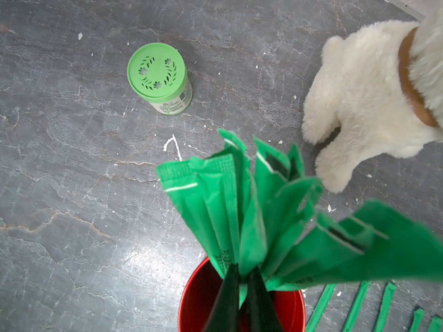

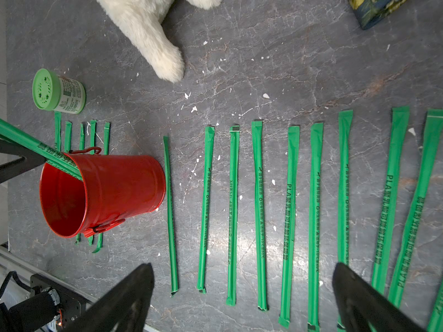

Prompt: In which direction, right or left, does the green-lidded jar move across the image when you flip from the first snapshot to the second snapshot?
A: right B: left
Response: B: left

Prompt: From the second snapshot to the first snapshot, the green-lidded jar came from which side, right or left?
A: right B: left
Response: B: left

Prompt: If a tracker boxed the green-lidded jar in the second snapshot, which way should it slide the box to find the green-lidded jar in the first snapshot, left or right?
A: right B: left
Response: A: right

